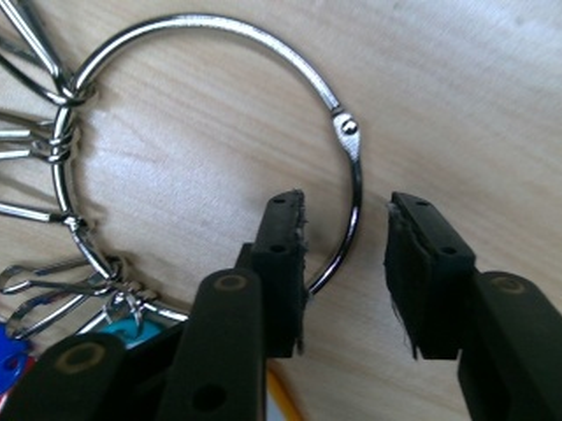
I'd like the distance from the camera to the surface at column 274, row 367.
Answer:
The depth is 128 mm.
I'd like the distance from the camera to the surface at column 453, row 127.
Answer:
The depth is 104 mm.
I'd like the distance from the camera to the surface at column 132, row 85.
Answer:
The depth is 108 mm.
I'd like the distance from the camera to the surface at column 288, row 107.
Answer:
The depth is 106 mm.
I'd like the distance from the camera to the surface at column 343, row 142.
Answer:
The depth is 107 mm.
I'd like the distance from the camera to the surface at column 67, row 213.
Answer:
The depth is 117 mm.
